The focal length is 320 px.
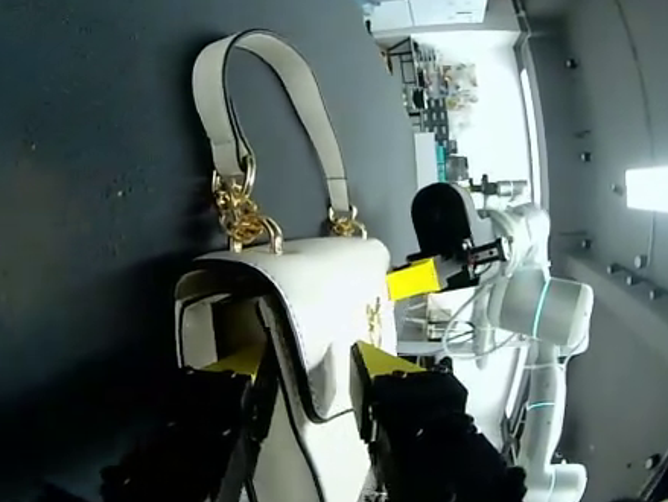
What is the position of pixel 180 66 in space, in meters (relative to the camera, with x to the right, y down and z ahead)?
(-0.062, -0.076, 0.106)

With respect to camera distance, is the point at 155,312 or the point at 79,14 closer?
the point at 79,14

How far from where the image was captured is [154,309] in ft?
0.331

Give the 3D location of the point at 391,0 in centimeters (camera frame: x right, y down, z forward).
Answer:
(86.4, -338.0, 337.5)

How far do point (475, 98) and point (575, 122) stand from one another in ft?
6.117

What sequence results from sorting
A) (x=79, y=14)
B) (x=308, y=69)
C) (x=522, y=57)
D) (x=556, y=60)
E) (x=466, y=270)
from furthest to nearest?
(x=522, y=57), (x=556, y=60), (x=466, y=270), (x=308, y=69), (x=79, y=14)

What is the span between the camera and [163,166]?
104mm

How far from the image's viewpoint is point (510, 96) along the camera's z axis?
15.152 ft

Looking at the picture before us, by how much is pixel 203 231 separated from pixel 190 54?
79mm

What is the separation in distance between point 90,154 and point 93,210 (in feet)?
0.057

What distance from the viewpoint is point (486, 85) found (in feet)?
15.421

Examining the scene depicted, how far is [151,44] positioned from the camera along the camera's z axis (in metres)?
0.088

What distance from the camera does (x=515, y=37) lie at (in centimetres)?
406.7

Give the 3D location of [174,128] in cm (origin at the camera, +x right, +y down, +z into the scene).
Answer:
(-6.1, -4.7, 10.7)

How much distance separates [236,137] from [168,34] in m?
0.055

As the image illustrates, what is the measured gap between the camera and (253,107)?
160mm

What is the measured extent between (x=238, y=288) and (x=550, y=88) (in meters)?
5.920

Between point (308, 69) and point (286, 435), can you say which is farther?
point (308, 69)

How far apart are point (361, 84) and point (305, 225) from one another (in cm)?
30.1

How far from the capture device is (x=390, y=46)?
4714 mm

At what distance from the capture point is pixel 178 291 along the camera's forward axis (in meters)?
0.101

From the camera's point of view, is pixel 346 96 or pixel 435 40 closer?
pixel 346 96

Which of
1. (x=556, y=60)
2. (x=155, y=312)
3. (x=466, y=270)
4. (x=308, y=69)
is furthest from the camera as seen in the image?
(x=556, y=60)
